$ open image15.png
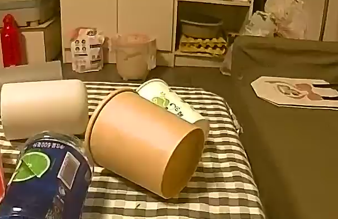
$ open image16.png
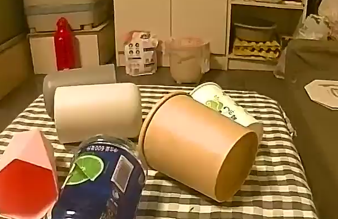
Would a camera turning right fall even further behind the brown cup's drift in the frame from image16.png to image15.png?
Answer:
yes
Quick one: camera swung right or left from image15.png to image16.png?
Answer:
left
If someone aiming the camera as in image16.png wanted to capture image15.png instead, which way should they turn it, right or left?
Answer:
right
